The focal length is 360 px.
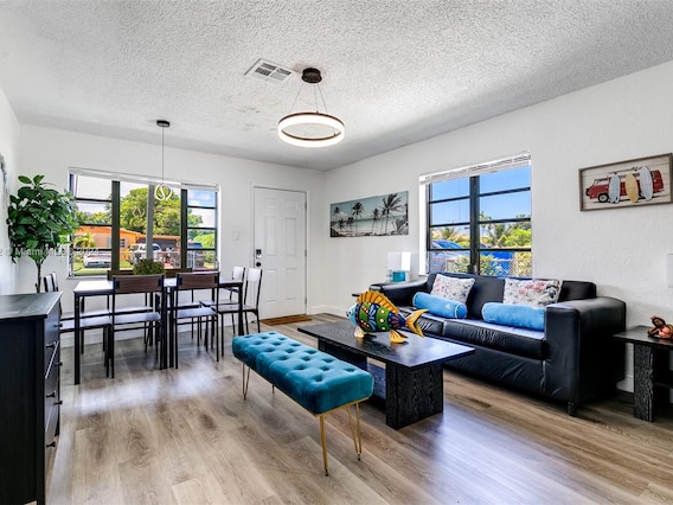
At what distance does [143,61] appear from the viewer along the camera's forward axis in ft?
8.80

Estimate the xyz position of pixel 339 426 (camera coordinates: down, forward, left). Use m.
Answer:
(1.13, 2.33, -0.02)

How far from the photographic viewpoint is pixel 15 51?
2.54m

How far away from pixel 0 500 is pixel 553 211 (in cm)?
419

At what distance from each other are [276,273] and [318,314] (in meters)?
1.04

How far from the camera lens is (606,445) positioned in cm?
213

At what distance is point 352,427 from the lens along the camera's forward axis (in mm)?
2218

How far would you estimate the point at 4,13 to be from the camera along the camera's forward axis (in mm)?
2142

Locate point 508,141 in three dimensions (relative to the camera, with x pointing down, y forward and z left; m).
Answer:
(-1.15, 3.77, -1.78)

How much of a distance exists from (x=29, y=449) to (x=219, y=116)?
10.7ft

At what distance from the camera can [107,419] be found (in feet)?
7.75

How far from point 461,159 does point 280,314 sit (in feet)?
12.0

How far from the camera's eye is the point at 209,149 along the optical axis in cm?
504

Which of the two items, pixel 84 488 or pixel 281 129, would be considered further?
pixel 281 129

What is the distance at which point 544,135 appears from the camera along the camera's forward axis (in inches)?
138

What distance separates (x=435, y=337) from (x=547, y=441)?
130 centimetres

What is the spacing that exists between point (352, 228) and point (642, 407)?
4076 millimetres

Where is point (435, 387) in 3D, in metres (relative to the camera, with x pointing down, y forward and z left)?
(0.94, 2.54, -0.69)

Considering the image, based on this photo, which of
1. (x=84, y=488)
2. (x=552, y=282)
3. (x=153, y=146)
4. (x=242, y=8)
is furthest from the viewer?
(x=153, y=146)

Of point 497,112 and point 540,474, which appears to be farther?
point 497,112

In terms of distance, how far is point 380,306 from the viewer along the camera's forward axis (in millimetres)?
2625

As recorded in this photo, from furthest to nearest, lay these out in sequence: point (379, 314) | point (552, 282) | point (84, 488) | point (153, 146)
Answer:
point (153, 146) → point (552, 282) → point (379, 314) → point (84, 488)

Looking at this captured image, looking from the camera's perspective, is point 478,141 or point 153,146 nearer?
point 478,141
